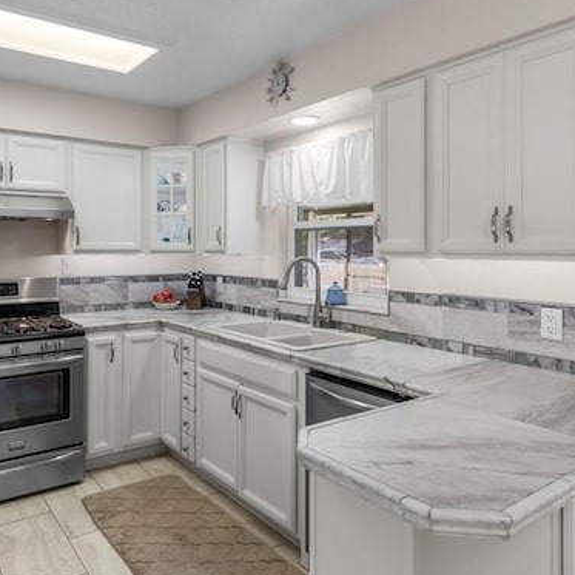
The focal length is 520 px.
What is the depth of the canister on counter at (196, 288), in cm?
413.7
